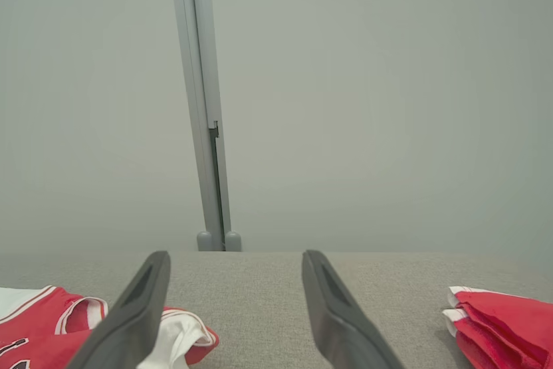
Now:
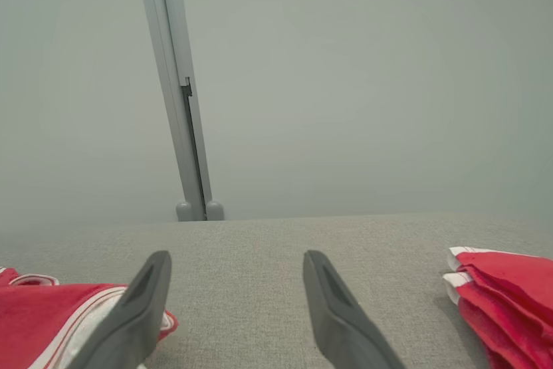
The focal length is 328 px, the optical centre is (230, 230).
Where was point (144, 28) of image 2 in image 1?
[179, 77]
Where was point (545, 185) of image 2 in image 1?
[547, 229]
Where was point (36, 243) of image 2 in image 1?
[78, 265]
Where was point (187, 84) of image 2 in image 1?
[215, 126]
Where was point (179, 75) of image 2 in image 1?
[208, 117]
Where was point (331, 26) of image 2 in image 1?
[346, 81]
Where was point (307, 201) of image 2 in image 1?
[320, 235]
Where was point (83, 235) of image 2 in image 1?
[120, 259]
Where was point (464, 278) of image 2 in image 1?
[461, 314]
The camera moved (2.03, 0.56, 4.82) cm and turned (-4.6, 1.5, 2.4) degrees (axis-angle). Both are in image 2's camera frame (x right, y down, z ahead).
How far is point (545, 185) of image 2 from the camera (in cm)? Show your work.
In image 1: (547, 229)
Lens distortion: too large to triangulate
Depth ≈ 63.3 cm
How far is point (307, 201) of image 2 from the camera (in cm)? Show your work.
In image 1: (320, 235)
Lens distortion: small
Without the rotation = (320, 235) rotated by (4.6, -1.5, -2.4) degrees = (311, 205)
Parallax in x = 311 - 307 = 4 px, too small to triangulate
Depth ≈ 71.9 cm
